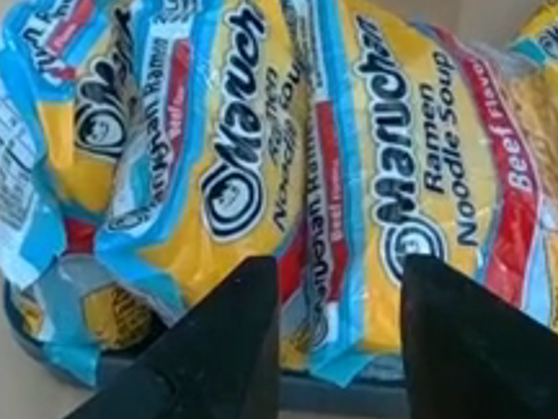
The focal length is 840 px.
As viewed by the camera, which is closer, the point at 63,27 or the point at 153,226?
the point at 153,226

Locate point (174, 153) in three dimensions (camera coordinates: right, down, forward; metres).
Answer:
(-0.027, -0.014, 0.211)

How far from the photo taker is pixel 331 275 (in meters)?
0.235

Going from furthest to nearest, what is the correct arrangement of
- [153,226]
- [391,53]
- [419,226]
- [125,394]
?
[391,53], [419,226], [153,226], [125,394]

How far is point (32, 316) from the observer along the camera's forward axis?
25.4cm

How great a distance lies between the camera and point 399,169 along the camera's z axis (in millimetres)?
245

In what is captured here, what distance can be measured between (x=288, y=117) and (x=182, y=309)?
0.225 feet

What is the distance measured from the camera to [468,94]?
0.906 feet

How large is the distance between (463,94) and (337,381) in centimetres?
10.7

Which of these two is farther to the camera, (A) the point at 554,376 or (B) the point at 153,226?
(B) the point at 153,226

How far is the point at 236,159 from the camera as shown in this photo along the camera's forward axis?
0.218 m

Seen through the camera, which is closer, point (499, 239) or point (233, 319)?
point (233, 319)

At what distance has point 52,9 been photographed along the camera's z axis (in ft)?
0.828

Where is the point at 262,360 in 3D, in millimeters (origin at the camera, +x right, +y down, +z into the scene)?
(-2, 14, 79)

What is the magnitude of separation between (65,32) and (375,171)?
0.330 feet

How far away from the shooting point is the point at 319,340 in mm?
228

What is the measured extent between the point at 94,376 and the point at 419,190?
116 mm

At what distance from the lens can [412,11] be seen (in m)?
0.445

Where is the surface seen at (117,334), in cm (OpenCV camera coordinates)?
(-5.0, 3.8, 25.8)

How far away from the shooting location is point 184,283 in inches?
8.25

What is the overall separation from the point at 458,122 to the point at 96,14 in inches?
4.70

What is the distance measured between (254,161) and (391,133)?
49 millimetres

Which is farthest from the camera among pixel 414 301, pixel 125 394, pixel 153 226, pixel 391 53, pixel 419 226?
pixel 391 53
